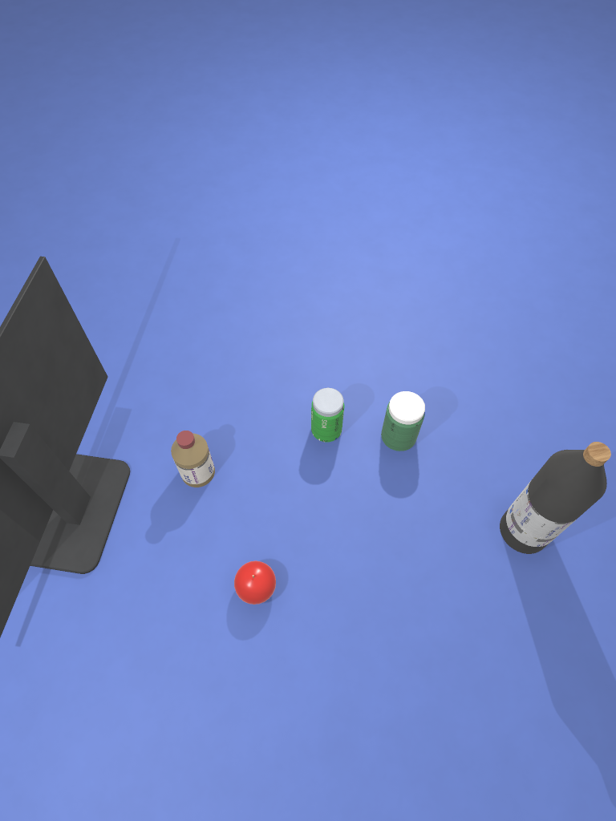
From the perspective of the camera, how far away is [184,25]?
1997 mm

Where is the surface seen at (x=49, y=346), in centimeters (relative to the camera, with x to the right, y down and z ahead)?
(-40.9, -10.1, 89.3)

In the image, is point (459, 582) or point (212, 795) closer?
point (212, 795)

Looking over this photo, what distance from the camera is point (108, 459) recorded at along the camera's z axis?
1.092m

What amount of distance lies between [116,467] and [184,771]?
1.720 feet

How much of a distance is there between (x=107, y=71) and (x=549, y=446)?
5.847 ft

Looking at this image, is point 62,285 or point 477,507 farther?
point 62,285

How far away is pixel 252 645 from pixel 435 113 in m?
1.586

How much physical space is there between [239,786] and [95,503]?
0.525 meters

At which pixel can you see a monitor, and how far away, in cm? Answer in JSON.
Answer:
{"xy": [60, 410], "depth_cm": 95.3}

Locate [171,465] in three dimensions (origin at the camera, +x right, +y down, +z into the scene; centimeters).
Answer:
(-26.5, 10.7, 109.6)

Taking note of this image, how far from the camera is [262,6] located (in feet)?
6.798

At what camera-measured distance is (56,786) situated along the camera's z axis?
82.4 cm

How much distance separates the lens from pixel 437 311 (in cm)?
130.2

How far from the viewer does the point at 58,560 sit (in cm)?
98.8

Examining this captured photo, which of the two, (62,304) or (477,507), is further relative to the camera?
(477,507)

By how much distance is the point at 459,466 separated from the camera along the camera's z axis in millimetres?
1095

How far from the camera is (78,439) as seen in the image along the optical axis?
3.375 feet
